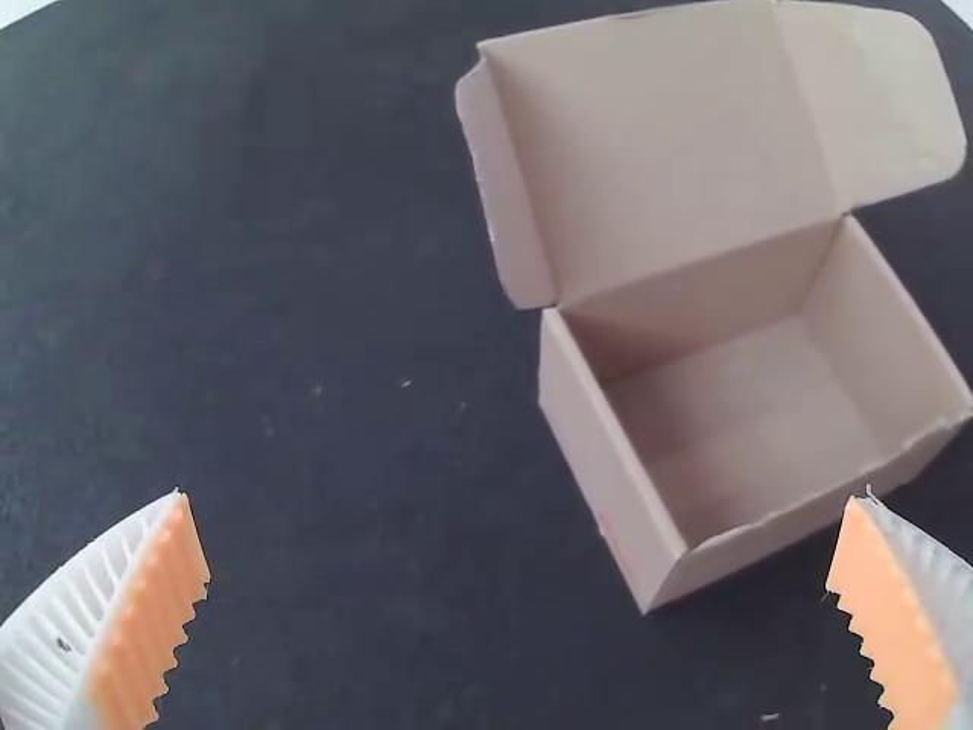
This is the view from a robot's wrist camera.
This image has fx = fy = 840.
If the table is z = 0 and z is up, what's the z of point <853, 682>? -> Its height is 0 millimetres.
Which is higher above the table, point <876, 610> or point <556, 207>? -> It's point <876, 610>.
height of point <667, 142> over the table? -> Its height is 133 millimetres.
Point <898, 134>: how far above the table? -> Its height is 146 millimetres.
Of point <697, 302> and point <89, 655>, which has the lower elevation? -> It's point <697, 302>.
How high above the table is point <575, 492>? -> Its height is 0 millimetres.
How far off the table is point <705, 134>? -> It's 133 millimetres up.
